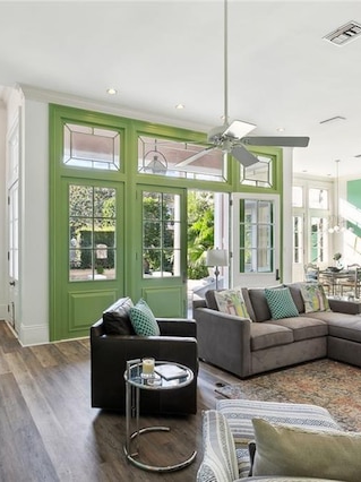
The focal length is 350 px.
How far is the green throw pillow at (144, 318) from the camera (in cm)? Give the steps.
Endpoints: (139, 300), (154, 336)
Actual size ≈ 34.5 cm
Size in pixels = √((154 − 139)² + (336 − 300)²) = 39 px
Depth = focal length × actual size / size in pixels = 350 × 34.5 / 39 = 309.6 cm
